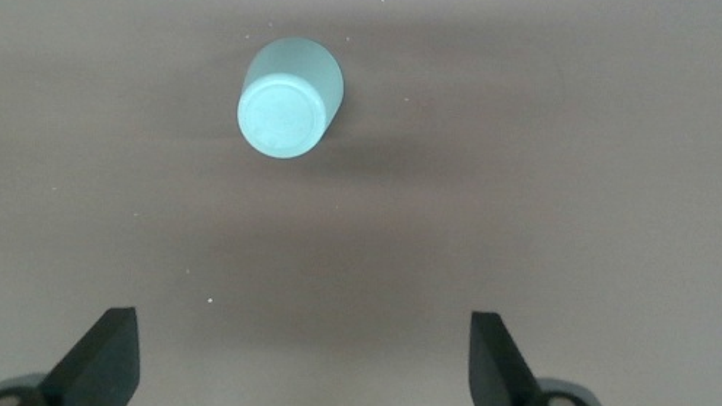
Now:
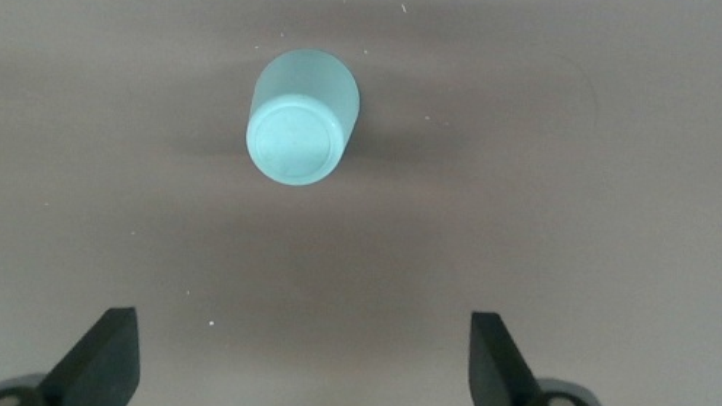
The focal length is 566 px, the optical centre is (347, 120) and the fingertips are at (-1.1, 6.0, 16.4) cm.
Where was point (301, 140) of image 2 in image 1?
[288, 116]
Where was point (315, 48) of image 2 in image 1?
[301, 36]
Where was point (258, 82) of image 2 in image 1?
[249, 69]
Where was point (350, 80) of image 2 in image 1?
[334, 65]
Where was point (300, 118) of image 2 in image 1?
[287, 95]
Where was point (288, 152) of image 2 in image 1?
[276, 126]
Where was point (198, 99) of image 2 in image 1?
[194, 86]
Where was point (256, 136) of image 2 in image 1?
[247, 112]
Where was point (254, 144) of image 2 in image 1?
[244, 119]
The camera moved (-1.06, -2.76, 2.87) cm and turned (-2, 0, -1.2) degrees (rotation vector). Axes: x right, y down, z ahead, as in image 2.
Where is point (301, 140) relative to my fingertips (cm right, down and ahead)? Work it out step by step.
In image 1: (288, 116)
Lens distortion: small
With the camera's turn undone = (288, 116) rotated by (2, 0, 1.2) degrees = (288, 95)
Shift in y = 95 - 140 = -45 px
Pixels from centre = 95 - 120 = -25 px
Depth = (focal length * move down - pixels from centre * move ahead) / shift = (566 * (-2.76) - (-25) * 2.87) / (-45) = (-1562.16 - (-71.75)) / (-45) = -1490.41 / (-45) = 33.1 cm
Right of the camera = (x - centre x) * depth / focal length = (301 - 347) * 33.1 / 566 = -2.7 cm
Down from the camera = (y - centre y) * depth / focal length = (140 - 120) * 33.1 / 566 = 1.2 cm
Offset = (right, down, depth) - fingertips = (-2.7, 1.2, 33.1) - (-1.1, 6.0, 16.4) = (-1.6, -4.8, 16.7) cm
Between the fingers? no
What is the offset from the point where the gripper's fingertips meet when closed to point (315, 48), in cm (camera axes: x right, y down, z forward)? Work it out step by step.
In image 1: (301, 36)
Lens distortion: small
With the camera's turn undone = (301, 36) rotated by (2, 0, 1.2) degrees = (303, 15)
Shift in y = 15 - 48 = -33 px
Pixels from centre = 15 - 120 = -105 px
Depth = (focal length * move down - pixels from centre * move ahead) / shift = (566 * (-2.76) - (-105) * 2.87) / (-33) = (-1562.16 - (-301.35)) / (-33) = -1260.81 / (-33) = 38.2 cm
Right of the camera = (x - centre x) * depth / focal length = (315 - 347) * 38.2 / 566 = -2.2 cm
Down from the camera = (y - centre y) * depth / focal length = (48 - 120) * 38.2 / 566 = -4.9 cm
Offset = (right, down, depth) - fingertips = (-2.2, -4.9, 38.2) - (-1.1, 6.0, 16.4) = (-1.1, -10.9, 21.8) cm
Between the fingers? no
